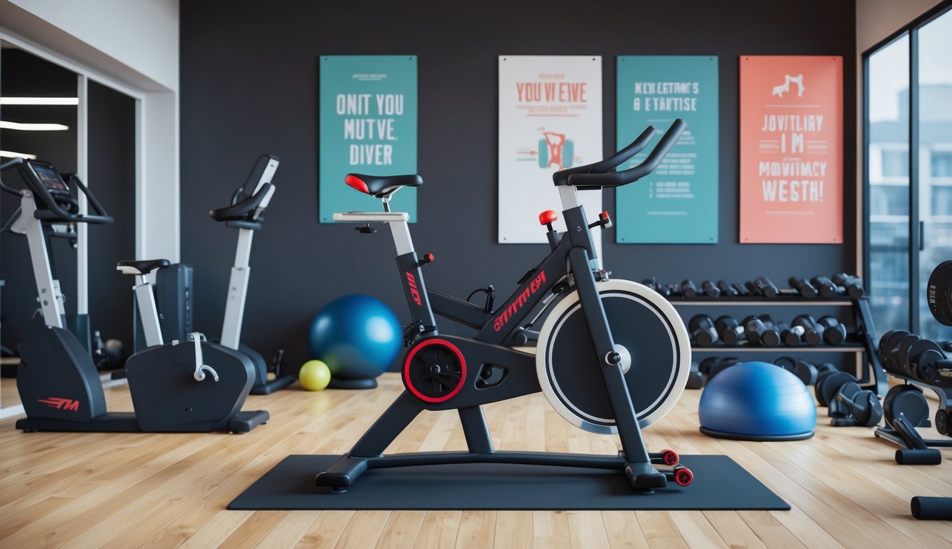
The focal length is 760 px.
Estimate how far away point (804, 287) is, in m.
4.785
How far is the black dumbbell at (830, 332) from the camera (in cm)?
474.2
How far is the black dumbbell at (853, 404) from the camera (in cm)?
373.0
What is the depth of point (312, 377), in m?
4.898
